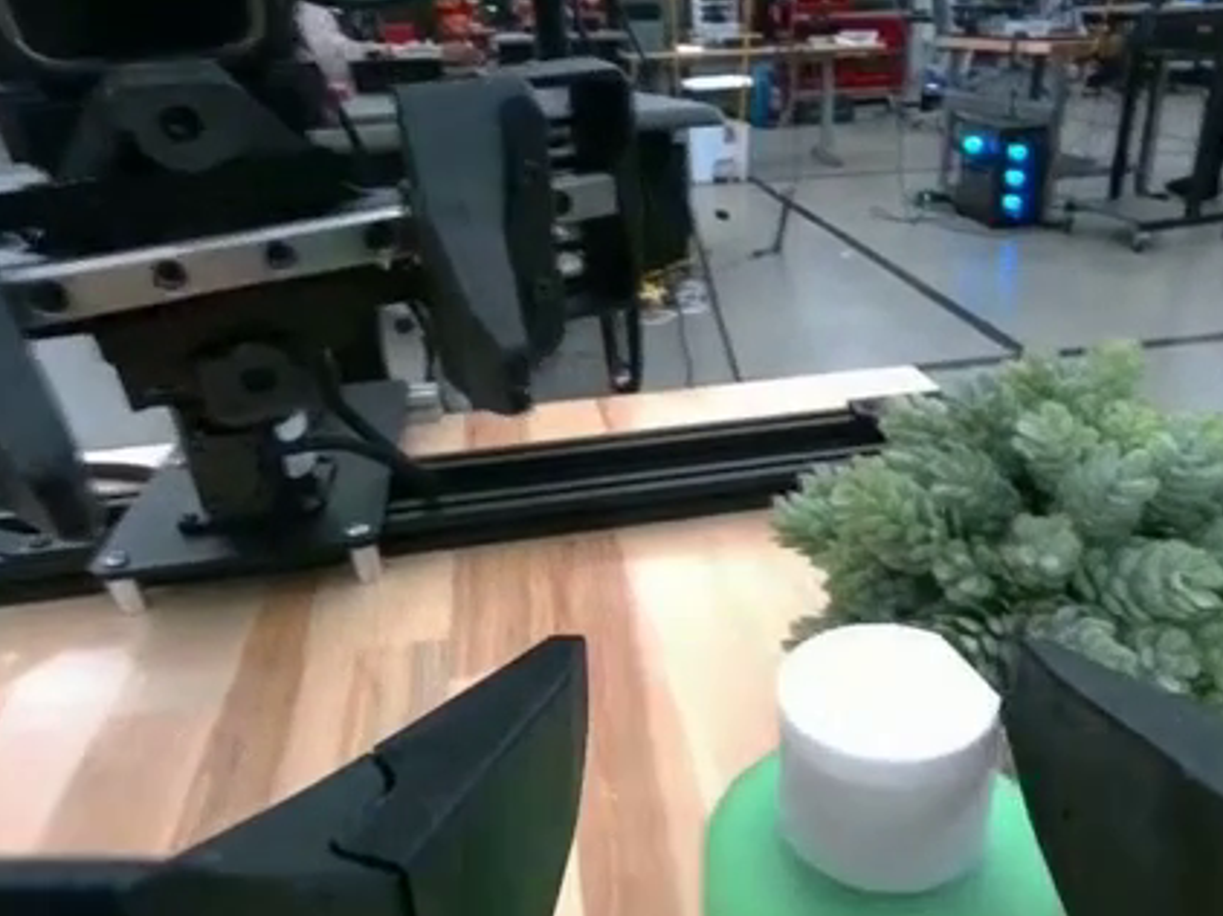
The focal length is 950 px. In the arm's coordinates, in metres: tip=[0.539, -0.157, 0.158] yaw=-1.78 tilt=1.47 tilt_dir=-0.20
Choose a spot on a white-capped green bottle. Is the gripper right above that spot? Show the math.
White-capped green bottle: at (888, 818)
Where the gripper would land: (803, 715)
Error right in the picture ≈ 0.010 m
Error up in the picture ≈ -0.007 m
Picture right, in the arm's axes = (cos(yaw), sin(yaw)) = (cos(-1.78), sin(-1.78)) = (-0.208, -0.978)
Picture up, in the arm's axes = (-sin(yaw), cos(yaw)) = (0.978, -0.208)
Move = error right × picture right + error up × picture up = 0.010 × (-0.208, -0.978) + (-0.007) × (0.978, -0.208) = (-0.009, -0.008) m
Goal = tip + move = (0.539, -0.157) + (-0.009, -0.008) = (0.530, -0.165) m
Distance to move = √((-0.009)² + (-0.008)²) = 0.012 m
Lined up (within 0.02 m)? 0.012 < 0.02, so yes
